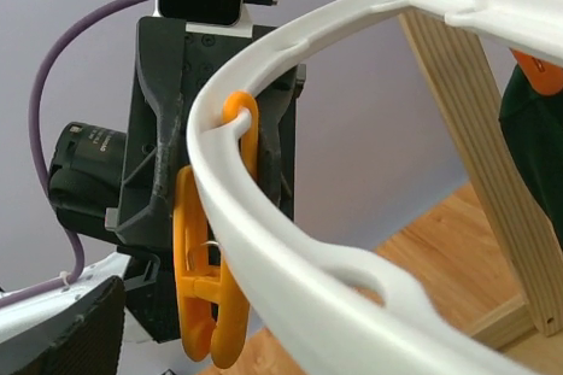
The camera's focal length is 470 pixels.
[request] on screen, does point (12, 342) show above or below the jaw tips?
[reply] Below.
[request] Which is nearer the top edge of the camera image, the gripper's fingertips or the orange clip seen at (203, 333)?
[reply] The gripper's fingertips.
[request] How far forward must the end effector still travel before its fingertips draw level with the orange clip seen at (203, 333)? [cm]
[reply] Approx. 0.5 centimeters.
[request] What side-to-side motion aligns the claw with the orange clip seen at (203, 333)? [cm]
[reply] 0.5 centimeters left.
